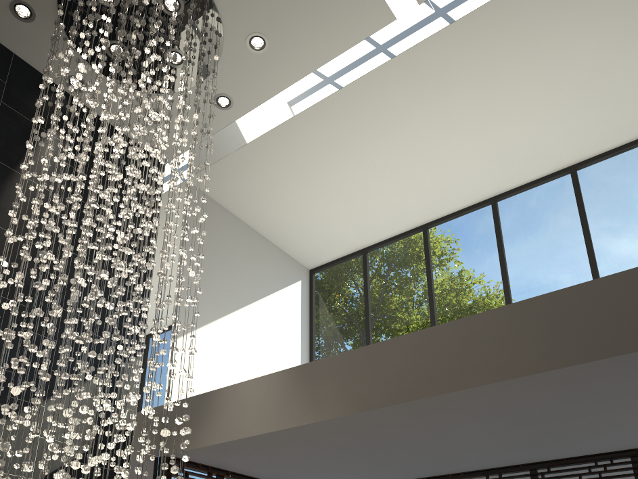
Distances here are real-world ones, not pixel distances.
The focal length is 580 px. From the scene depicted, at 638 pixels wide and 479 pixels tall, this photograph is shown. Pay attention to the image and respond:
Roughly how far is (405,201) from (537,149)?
1.49 metres

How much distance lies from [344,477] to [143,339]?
2.78m

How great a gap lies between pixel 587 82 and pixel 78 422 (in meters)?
5.21

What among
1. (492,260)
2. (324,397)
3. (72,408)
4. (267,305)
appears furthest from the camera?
(267,305)

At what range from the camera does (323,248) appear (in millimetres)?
7886

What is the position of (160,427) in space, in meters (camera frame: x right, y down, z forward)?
(-1.46, 1.70, 5.11)

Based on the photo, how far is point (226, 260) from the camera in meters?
6.84

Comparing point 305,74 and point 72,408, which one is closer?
point 72,408

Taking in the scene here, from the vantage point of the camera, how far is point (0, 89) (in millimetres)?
5181

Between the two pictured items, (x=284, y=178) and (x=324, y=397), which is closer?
(x=324, y=397)

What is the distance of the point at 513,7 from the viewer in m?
5.19

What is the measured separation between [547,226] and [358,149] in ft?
7.18

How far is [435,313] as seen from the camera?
22.2 feet

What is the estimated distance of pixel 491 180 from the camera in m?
6.83

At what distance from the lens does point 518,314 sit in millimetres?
3641

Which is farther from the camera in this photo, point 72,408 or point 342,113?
point 342,113

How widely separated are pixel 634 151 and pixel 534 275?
1.56m

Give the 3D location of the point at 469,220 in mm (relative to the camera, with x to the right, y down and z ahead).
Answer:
(1774, -207, 7128)

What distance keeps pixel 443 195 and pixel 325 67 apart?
7.23 ft

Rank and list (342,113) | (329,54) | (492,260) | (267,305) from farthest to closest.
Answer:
(267,305), (492,260), (342,113), (329,54)

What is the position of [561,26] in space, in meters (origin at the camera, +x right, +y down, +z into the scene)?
(1.98, -1.69, 5.33)

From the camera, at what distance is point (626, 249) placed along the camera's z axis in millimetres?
5851

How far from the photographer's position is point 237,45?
543cm
